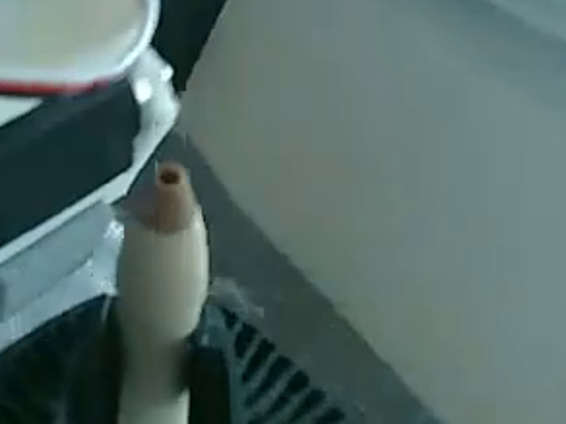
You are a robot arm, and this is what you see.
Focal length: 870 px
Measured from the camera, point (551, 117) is 20.3 in away.
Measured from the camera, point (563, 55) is 20.2 in away.
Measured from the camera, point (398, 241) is 23.2 in away.
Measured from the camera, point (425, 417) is 21.2 in away.
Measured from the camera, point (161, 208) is 4.6 in away.
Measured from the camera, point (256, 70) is 27.8 in away.
